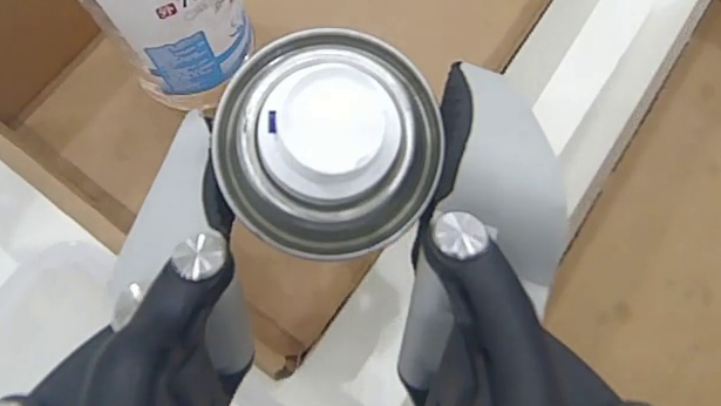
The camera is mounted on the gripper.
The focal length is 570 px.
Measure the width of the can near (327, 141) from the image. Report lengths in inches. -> Maybe 1.5 in.
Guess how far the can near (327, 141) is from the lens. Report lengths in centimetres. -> Roughly 8.6 cm.
